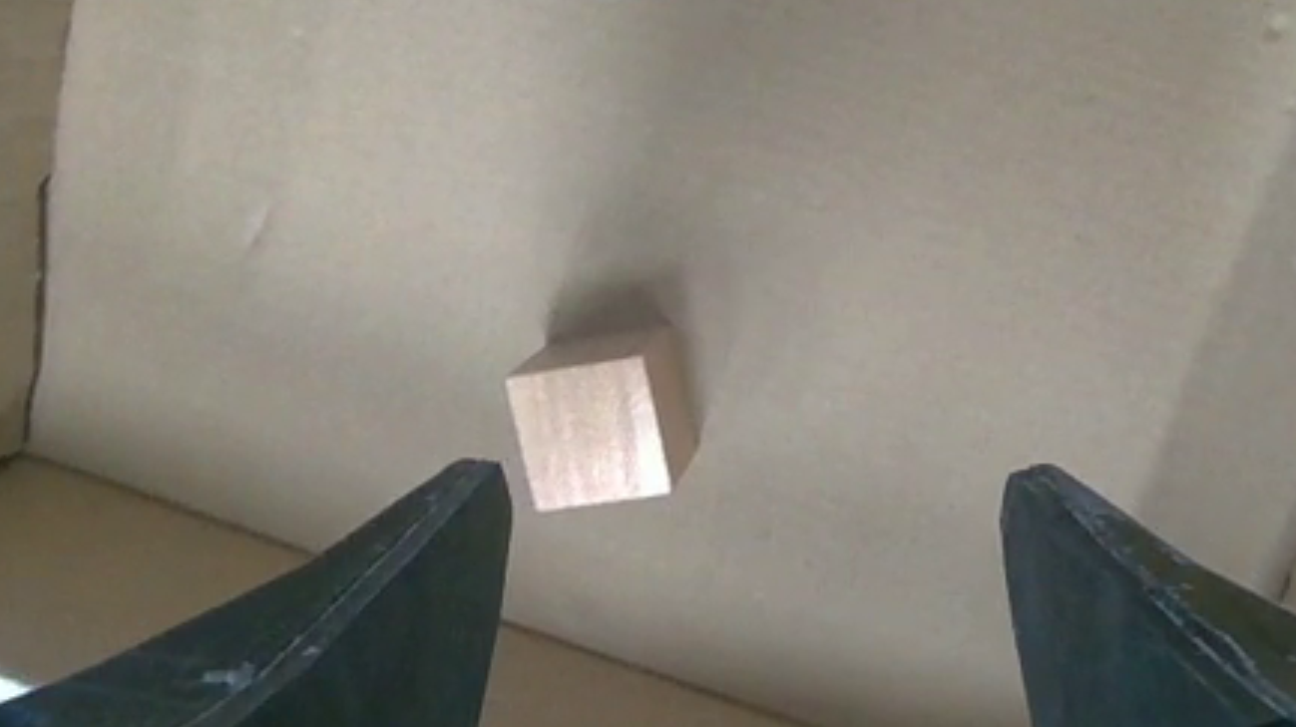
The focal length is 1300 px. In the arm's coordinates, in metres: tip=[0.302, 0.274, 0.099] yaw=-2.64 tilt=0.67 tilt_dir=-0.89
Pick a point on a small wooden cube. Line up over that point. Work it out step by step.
Small wooden cube: at (603, 426)
Spot straight below the gripper: (834, 320)
Gap right in the image ≈ -0.037 m
Gap up in the image ≈ -0.014 m
Image right, in the arm's axes = (cos(yaw), sin(yaw)) = (cos(-2.64), sin(-2.64)) = (-0.877, -0.481)
Image up, in the arm's axes = (-sin(yaw), cos(yaw)) = (0.481, -0.877)
Move = gap right * image right + gap up * image up = -0.037 * (-0.877, -0.481) + (-0.014) * (0.481, -0.877) = (0.026, 0.030) m
New position = tip + move = (0.302, 0.274) + (0.026, 0.030) = (0.328, 0.304) m
Length of the move = sqrt(0.026^2 + 0.030^2) = 0.040 m
Lined up before the move (within 0.02 m)? 0.040 >= 0.02, so no
